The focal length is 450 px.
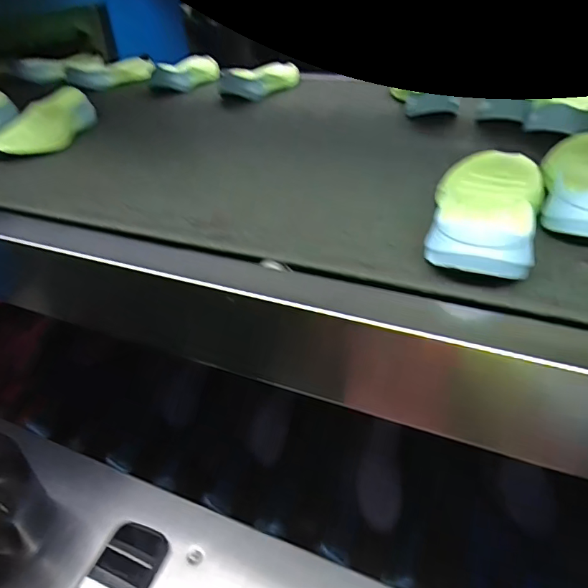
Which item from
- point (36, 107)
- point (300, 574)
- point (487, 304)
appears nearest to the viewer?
point (487, 304)

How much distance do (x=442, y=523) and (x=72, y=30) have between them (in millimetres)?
1358

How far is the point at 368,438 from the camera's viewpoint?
2.449 feet

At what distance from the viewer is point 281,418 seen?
803mm

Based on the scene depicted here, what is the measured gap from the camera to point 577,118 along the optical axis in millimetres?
591

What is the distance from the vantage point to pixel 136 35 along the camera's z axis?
123.8cm

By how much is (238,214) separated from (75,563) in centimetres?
50.5

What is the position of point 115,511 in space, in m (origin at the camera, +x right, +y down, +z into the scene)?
(-0.251, 0.307, 0.639)

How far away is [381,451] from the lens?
728 millimetres

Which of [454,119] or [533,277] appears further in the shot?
[454,119]

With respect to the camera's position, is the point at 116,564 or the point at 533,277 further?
the point at 116,564

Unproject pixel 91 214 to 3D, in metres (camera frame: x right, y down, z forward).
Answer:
(-0.218, -0.085, 0.488)

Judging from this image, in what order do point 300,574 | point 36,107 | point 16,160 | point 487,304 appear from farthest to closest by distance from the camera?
point 36,107
point 16,160
point 300,574
point 487,304

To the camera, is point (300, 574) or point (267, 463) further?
point (267, 463)

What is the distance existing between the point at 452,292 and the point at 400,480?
1.461ft

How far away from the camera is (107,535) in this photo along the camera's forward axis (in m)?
0.611

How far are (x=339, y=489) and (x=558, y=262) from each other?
1.676 feet

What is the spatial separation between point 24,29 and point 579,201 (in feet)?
4.160

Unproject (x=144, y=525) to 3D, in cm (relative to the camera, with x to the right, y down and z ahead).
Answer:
(-20.5, 31.8, 62.0)

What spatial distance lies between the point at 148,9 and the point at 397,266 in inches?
48.22

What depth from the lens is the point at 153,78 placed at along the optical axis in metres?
0.925

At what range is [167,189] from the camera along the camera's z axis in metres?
0.533

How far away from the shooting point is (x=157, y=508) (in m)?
0.643
